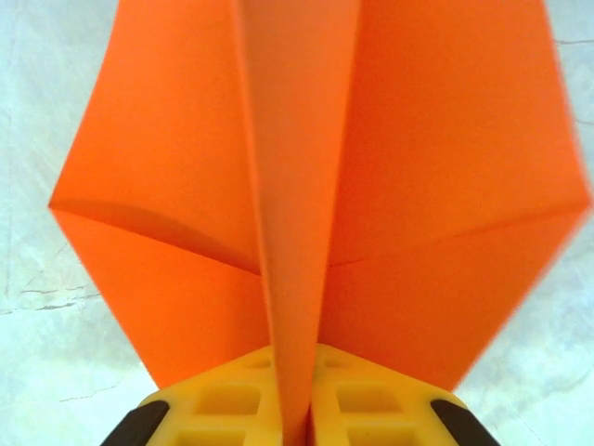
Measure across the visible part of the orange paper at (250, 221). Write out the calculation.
True size ≈ 12.3 cm
Edge pixels: (58, 221), (578, 221)
Size in pixels = 578 - 58 = 520 px
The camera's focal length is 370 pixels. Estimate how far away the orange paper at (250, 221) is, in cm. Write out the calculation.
Distance from the camera = focal length × true size / size in pixels = 370 × 12.3 / 520 = 8.8 cm
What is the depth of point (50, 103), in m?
0.082
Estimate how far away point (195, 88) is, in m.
0.080
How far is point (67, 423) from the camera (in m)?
0.102
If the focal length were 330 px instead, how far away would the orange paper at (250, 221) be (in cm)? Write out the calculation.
Distance from the camera = focal length × true size / size in pixels = 330 × 12.3 / 520 = 7.8 cm
